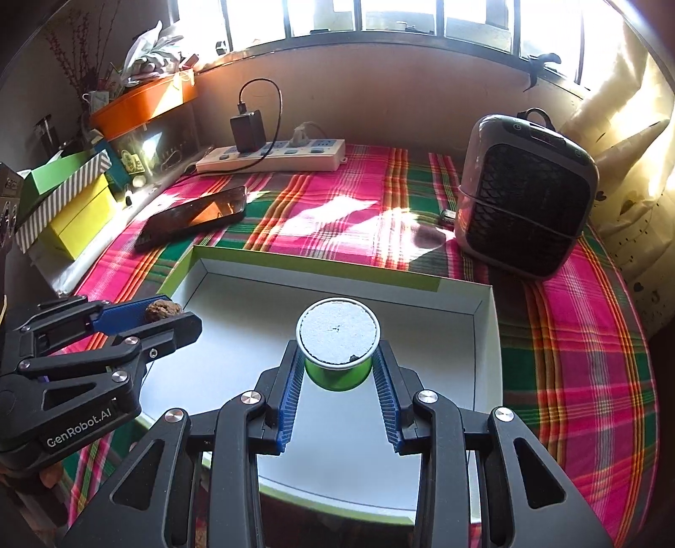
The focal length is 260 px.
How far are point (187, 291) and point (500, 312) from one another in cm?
26.6

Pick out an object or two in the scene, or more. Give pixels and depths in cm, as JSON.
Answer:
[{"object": "small grey heater", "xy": [527, 194], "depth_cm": 14.6}, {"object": "white lid", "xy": [338, 337], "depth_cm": 10.1}, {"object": "walnut", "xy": [163, 309], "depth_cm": 12.9}]

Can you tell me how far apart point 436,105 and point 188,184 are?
0.454 m

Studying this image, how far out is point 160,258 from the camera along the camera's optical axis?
251 millimetres

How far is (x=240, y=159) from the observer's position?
35.8 cm

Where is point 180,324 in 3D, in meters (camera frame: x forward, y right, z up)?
(0.122, -0.084, -0.023)

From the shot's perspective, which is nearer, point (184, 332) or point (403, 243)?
point (184, 332)

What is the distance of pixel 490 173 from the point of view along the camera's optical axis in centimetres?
15.4

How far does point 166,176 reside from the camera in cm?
43.2

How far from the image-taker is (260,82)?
1.285 ft

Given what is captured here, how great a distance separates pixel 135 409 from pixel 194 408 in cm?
9.2

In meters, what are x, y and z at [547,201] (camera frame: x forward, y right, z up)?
(0.138, 0.158, 0.060)

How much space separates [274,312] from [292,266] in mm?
38

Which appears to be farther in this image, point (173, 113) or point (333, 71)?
point (173, 113)

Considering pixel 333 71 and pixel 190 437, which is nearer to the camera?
pixel 190 437

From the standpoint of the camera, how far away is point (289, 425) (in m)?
0.076

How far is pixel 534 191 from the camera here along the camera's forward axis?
0.462 ft

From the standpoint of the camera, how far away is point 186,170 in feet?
1.393
